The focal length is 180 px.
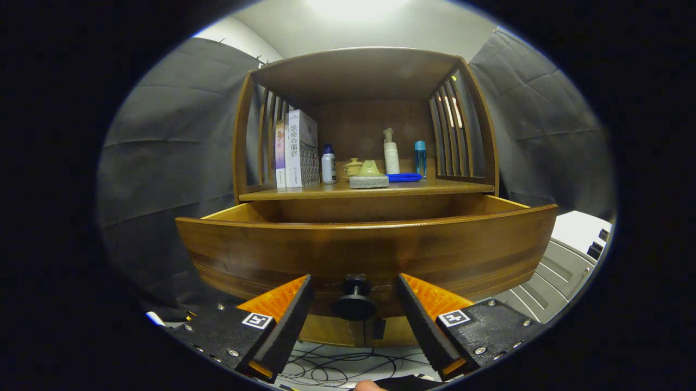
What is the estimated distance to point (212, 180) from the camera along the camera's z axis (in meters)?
0.726

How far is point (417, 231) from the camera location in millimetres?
137

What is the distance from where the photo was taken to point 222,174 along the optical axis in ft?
2.549

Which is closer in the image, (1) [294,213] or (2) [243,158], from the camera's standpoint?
(2) [243,158]

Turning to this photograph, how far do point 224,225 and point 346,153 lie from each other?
55.2 centimetres

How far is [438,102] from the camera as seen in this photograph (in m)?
0.458

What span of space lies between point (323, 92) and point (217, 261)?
0.620 metres

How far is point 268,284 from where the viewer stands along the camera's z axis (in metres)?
0.160

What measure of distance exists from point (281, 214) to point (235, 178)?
6.49 inches

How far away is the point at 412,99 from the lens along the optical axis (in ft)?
1.829

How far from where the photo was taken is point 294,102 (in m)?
0.558

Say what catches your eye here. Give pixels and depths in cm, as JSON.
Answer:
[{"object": "small white bottle", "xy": [328, 165], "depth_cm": 51.4}, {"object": "blue tube", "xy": [420, 157], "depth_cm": 51.7}, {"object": "countertop stand books", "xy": [296, 149], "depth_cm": 43.8}, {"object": "blue cloth", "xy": [404, 177], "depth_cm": 46.6}, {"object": "pump bottle", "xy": [391, 153], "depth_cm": 53.8}]

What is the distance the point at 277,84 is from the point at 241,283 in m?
0.574

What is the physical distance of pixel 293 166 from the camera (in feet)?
1.470

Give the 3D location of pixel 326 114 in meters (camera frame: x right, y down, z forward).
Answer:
(-0.105, -0.399, 0.616)

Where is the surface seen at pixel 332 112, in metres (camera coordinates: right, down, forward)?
(-0.081, -0.404, 0.612)

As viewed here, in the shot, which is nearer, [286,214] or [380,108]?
[286,214]

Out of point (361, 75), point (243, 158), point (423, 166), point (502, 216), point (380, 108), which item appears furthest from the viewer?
point (380, 108)
